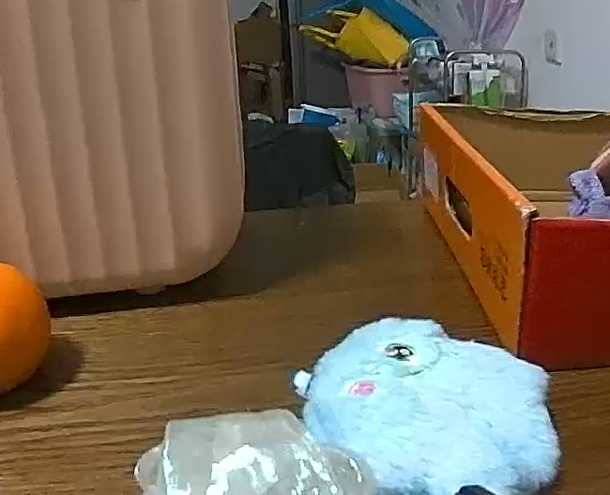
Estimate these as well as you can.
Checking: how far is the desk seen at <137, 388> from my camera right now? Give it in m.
Somewhere near 0.284 m.
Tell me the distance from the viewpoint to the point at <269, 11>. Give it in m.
Close to 4.142 m.
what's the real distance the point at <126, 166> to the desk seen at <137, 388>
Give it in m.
0.105 m or so.
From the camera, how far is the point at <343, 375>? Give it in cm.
The camera is 22.5 cm from the point at <343, 375>.
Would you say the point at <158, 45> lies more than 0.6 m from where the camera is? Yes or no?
no
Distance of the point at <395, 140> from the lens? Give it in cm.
Maybe 241.7 cm.
